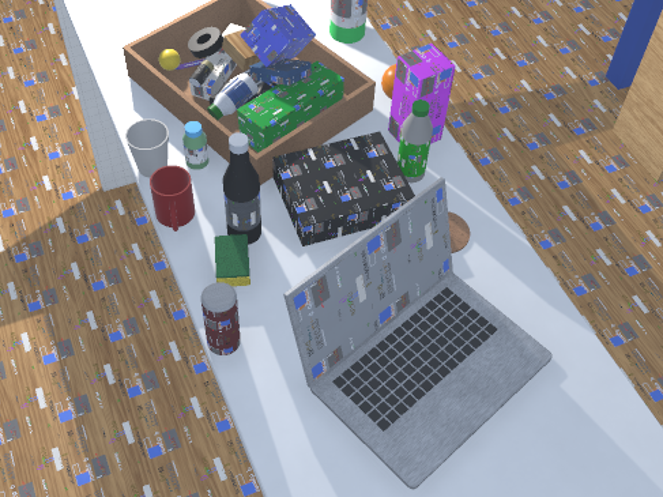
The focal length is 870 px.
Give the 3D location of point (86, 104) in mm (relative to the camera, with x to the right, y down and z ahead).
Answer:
(-649, -382, 2299)

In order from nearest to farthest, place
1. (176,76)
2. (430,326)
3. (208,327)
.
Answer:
(208,327)
(430,326)
(176,76)

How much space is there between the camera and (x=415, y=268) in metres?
1.40

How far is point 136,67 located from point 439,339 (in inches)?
31.62

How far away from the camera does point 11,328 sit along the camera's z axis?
2.28m

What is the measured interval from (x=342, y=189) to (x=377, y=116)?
260 mm

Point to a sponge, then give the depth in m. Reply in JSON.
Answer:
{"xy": [232, 260], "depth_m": 1.450}

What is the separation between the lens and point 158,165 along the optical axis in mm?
1570

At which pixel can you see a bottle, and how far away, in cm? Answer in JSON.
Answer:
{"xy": [233, 97], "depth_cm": 162.0}

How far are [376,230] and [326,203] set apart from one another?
0.23 m

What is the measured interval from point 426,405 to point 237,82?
702 millimetres

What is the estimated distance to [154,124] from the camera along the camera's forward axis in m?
1.57

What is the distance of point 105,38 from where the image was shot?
1.82m

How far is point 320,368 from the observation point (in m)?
1.33

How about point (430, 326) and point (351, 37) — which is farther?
point (351, 37)

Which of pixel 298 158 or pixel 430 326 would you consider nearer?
pixel 430 326

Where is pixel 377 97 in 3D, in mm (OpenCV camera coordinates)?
(92, -302, 1745)

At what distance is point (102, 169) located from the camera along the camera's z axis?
250.5cm

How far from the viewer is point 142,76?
1.71 m
